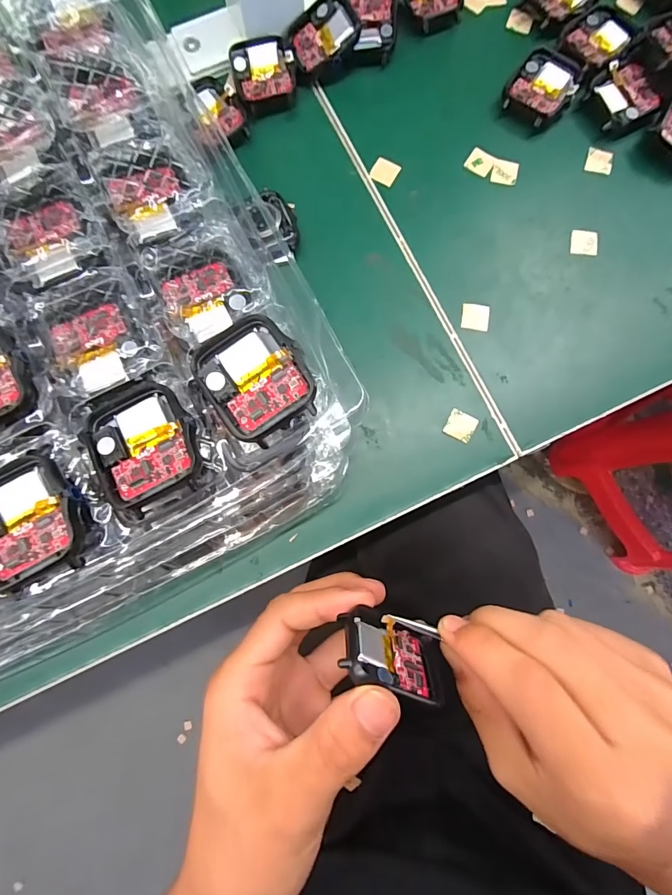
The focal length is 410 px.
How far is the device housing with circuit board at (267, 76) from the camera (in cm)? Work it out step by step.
Opposite edges: (261, 37), (261, 117)
Physical size: about 5.0 cm
Size in the image = 117 - 37 = 80 px
Depth = focal length * physical size / size in the image = 410 * 5.0 / 80 = 25.6 cm
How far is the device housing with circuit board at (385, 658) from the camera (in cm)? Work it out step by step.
Opposite edges: (338, 663), (443, 688)
Physical size: about 4.6 cm
Size in the image = sqrt((443 - 338)^2 + (688 - 663)^2) = 108 px
Depth = focal length * physical size / size in the image = 410 * 4.6 / 108 = 17.5 cm
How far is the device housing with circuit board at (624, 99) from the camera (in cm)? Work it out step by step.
Opposite edges: (586, 96), (671, 96)
Physical size: about 5.2 cm
Size in the image = 671 - 586 = 85 px
Depth = focal length * physical size / size in the image = 410 * 5.2 / 85 = 25.1 cm
